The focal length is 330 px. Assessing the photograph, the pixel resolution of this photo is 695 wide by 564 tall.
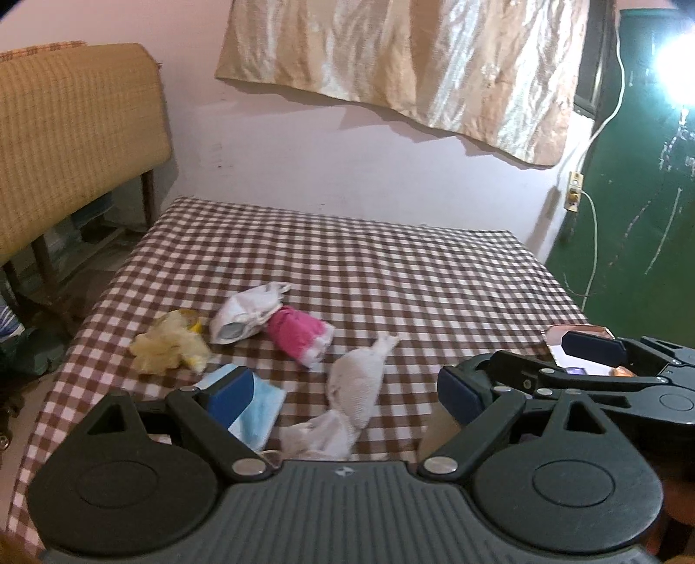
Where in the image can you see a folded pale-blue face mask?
[256,410]

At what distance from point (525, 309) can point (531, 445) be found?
22.14 inches

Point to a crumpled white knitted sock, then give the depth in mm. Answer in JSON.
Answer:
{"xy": [354, 391], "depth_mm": 308}

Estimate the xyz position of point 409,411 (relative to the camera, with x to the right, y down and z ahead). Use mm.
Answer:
(69, 130, 342)

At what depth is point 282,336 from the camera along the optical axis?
14.54 inches

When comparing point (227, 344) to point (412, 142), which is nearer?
point (227, 344)

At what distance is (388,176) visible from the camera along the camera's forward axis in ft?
3.68

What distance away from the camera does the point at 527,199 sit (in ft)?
3.76

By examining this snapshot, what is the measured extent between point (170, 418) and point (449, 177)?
1.22 metres

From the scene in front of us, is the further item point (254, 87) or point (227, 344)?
point (254, 87)

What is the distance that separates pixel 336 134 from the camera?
1.03 meters

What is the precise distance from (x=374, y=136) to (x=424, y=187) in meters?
0.27

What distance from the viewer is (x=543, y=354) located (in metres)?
0.44

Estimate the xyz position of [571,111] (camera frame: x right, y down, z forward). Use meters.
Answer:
(0.874, -0.720, 0.886)

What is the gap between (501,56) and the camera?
2.657 ft

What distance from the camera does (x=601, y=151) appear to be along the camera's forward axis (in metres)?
0.89

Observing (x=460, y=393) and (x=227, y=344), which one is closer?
(x=460, y=393)

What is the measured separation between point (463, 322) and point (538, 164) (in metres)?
0.97

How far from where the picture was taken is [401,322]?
1.509ft
